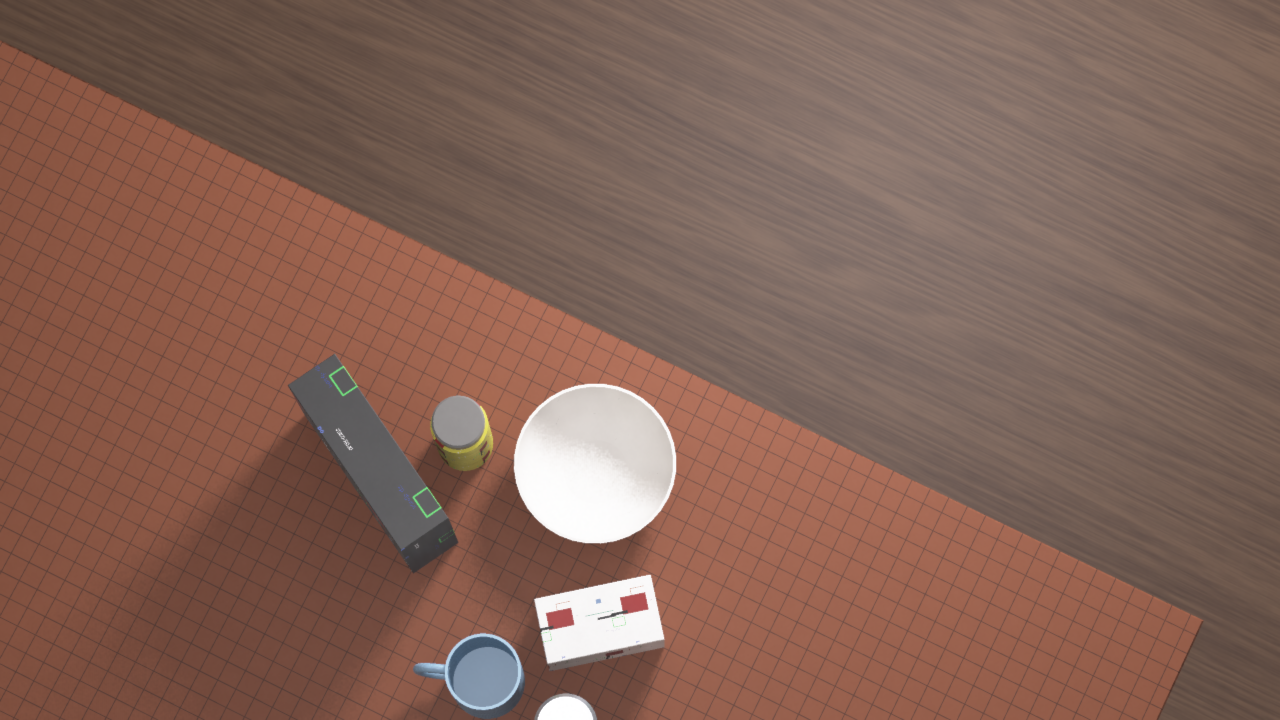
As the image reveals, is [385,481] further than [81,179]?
No

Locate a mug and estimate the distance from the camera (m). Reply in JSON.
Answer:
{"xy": [481, 675], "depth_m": 3.409}

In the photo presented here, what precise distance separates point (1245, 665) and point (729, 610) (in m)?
1.02

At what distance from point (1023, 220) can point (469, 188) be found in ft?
2.45

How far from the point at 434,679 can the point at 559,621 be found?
0.528ft

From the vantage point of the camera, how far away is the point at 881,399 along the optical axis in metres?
4.24

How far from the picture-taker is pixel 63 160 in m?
3.54

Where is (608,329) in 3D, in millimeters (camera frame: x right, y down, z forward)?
(-42, -41, 4259)

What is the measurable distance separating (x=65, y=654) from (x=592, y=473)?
598mm

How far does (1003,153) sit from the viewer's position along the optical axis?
4306 mm

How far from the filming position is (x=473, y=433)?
10.946 ft

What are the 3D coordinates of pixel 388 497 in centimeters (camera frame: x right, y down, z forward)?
(-26.0, 14.2, 329.0)

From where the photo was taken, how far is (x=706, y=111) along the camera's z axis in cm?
432.2

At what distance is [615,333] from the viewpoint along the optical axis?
13.969 feet

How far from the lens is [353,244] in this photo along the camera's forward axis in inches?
138.37

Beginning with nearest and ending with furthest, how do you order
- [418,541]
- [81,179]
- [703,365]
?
[418,541]
[81,179]
[703,365]

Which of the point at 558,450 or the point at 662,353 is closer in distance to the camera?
the point at 558,450

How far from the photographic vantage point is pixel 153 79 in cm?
433.7
